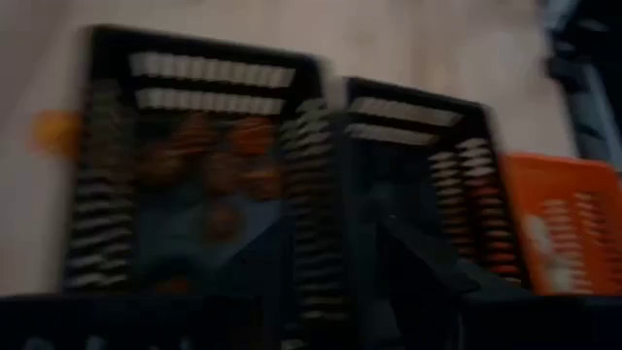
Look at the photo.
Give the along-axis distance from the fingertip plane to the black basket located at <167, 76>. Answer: Moving straight along its axis, the tool tip reaches the level of the black basket located at <167, 76> after 8.0 cm.
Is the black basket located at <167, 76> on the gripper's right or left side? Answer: Relative to my fingers, the black basket located at <167, 76> is on my left.
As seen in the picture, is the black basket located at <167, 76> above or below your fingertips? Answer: The black basket located at <167, 76> appears above the fingertips in the picture.
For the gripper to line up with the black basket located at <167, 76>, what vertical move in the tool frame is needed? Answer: The end-effector-frame vertical offset from the gripper line to the black basket located at <167, 76> comes out to 4.9 cm up.
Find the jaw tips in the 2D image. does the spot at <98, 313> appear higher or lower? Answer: The spot at <98, 313> is lower in the 2D image.
